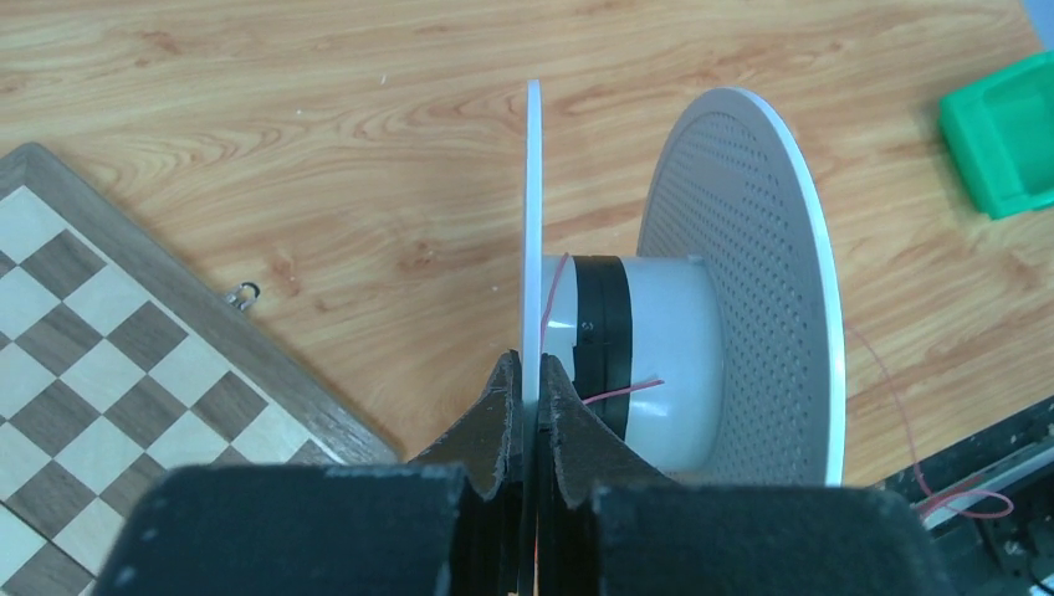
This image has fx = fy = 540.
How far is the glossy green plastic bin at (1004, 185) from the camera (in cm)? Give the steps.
True span: about 12.4 cm
Edge pixels: (996, 72), (996, 217)
Apparent span = 217 - 72 = 145 px
Depth = focal length * true span / apparent span = 540 * 12.4 / 145 = 46.2 cm
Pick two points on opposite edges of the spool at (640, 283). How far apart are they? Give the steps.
True span: about 6.7 cm
Edge pixels: (524, 281), (837, 288)
Apparent span = sqrt((837 - 524)^2 + (288 - 281)^2) = 313 px
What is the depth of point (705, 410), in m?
0.164
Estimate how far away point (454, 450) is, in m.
0.083
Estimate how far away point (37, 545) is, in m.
0.276
